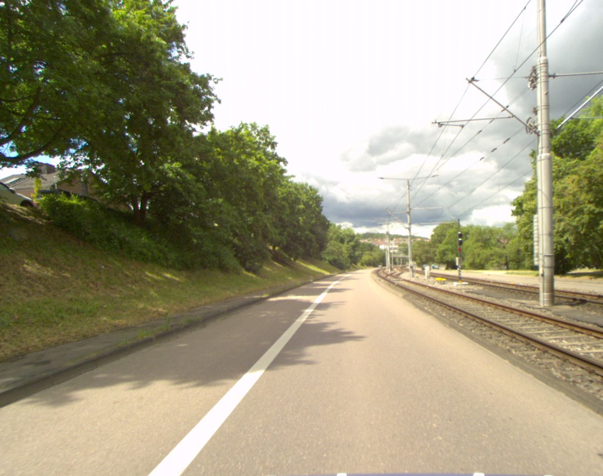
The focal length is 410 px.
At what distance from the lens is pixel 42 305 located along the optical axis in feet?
35.8

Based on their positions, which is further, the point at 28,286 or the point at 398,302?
the point at 398,302

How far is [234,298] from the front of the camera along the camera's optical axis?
20.2 m

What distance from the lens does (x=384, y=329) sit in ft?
33.6

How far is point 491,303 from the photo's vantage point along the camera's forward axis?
1468 centimetres

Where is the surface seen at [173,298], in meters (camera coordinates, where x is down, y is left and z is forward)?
(2.44, 4.94, 16.53)

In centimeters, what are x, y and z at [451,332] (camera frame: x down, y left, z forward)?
(222, -357, 905)

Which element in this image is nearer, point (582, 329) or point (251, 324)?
point (582, 329)

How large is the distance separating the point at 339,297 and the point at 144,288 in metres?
9.44

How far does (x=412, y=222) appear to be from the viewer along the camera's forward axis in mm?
43040

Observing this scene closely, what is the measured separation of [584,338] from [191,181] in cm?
1866

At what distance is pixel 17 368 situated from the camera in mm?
7126

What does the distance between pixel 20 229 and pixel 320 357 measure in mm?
13805

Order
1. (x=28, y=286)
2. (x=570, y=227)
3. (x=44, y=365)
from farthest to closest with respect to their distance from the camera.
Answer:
1. (x=570, y=227)
2. (x=28, y=286)
3. (x=44, y=365)

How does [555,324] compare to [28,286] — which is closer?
[555,324]

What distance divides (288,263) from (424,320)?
46065mm

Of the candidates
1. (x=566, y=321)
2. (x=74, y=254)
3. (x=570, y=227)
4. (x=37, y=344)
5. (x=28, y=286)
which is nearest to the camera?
(x=37, y=344)

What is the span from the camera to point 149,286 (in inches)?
670

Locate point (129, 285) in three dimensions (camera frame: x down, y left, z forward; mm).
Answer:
(1852, 6317, 15831)

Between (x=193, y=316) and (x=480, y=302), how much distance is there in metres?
10.1

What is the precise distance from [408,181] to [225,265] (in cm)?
2410

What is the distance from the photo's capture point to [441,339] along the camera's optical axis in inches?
332

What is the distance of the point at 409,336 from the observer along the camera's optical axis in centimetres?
908
